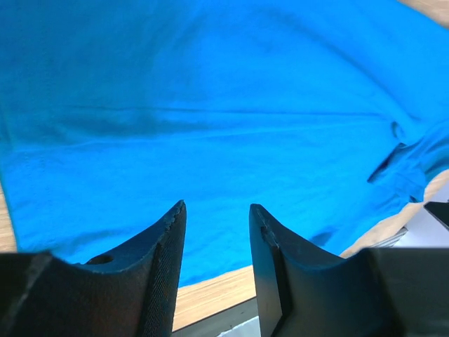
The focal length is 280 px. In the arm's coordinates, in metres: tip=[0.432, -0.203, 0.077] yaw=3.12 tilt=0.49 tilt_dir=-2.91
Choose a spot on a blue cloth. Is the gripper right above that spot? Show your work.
Blue cloth: pixel (303, 109)
Going straight down, the gripper lands at: (178, 141)
Gap right in the picture ≈ 0.107 m
Gap up in the picture ≈ -0.002 m
Picture right, in the arm's axes = (cos(yaw), sin(yaw)) = (cos(3.12), sin(3.12)) = (-1.000, 0.022)
Picture up, in the arm's axes = (-sin(yaw), cos(yaw)) = (-0.022, -1.000)
Move = gap right × picture right + gap up × picture up = 0.107 × (-1.000, 0.022) + (-0.002) × (-0.022, -1.000) = (-0.107, 0.004) m
New position = tip + move = (0.432, -0.203) + (-0.107, 0.004) = (0.325, -0.199) m
Length of the move = √((-0.107)² + 0.004²) = 0.107 m
Lined up (within 0.02 m)? 0.107 ≥ 0.02, so no
